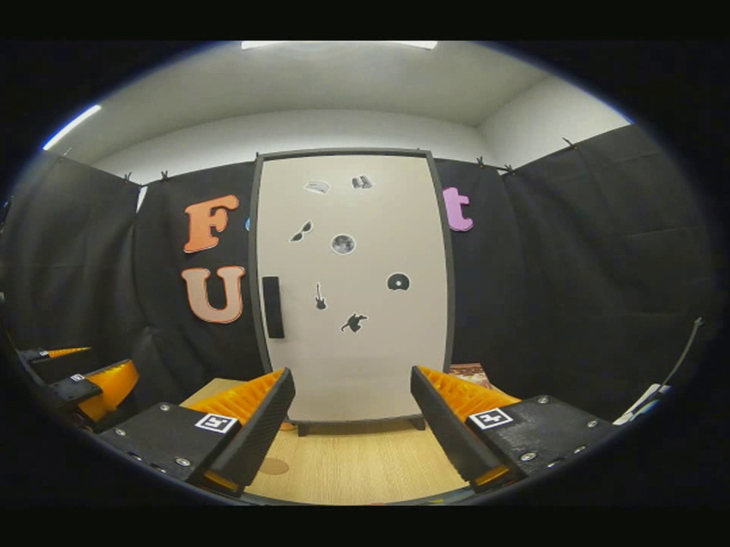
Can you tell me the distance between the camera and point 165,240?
73.3cm

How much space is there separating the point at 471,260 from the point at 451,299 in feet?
1.978

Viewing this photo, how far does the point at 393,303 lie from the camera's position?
39.5 cm

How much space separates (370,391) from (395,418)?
108 millimetres

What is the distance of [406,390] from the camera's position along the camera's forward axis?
1.292 ft

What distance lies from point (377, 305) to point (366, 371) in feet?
0.467

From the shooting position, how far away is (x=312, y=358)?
0.380m

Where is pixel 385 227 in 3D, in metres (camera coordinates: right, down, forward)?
(0.038, -0.092, 0.399)

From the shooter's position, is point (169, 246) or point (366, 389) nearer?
point (366, 389)

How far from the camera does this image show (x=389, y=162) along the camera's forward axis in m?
0.404

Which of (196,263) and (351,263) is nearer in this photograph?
(351,263)

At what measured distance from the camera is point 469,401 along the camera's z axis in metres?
0.087

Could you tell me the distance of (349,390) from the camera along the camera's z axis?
0.386m

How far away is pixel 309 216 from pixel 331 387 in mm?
362

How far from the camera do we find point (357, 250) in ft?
1.289

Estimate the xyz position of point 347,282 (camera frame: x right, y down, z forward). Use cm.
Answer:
(-2.9, 1.7, 38.9)

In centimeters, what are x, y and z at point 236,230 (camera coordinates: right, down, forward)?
(-58.6, -24.0, 93.0)

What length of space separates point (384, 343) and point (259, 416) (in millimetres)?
335

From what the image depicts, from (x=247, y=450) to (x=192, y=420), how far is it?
1.08 inches

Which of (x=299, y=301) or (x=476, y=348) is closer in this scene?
(x=299, y=301)

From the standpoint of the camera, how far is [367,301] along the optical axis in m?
0.391
